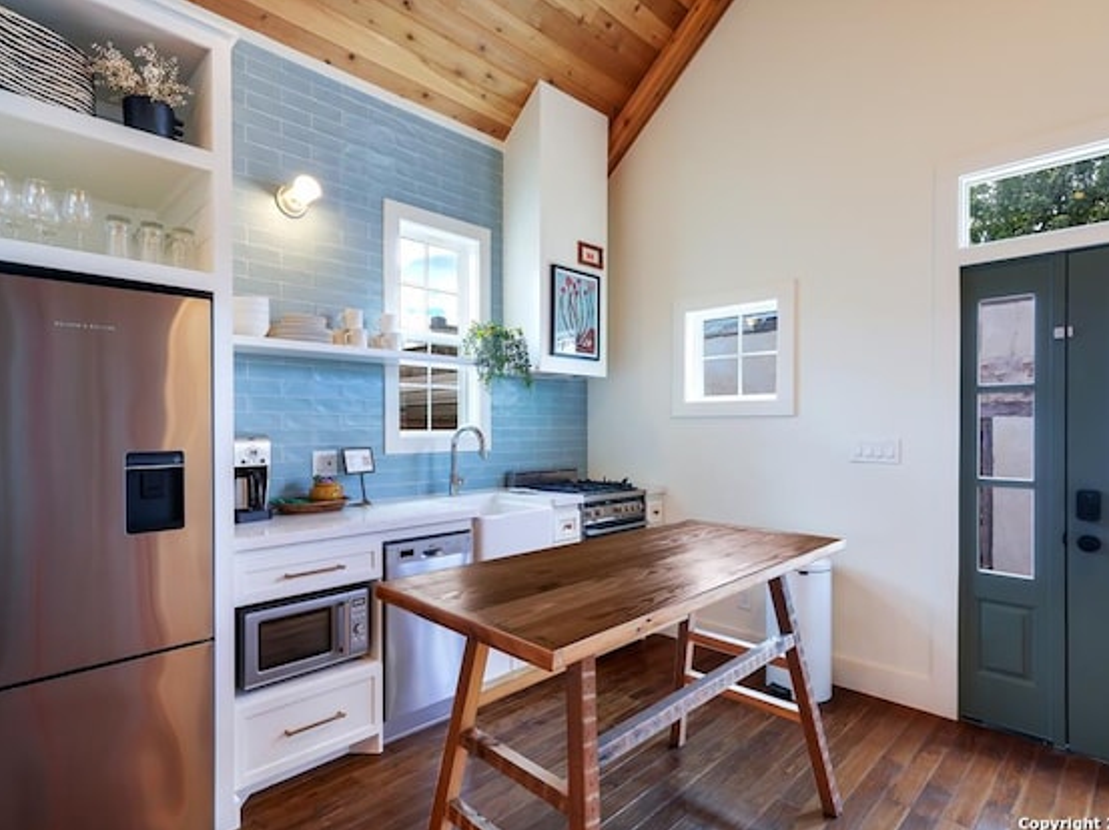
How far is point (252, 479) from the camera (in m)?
2.629
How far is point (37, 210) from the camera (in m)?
1.850
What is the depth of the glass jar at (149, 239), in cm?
208.0
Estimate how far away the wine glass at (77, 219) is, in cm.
193.3
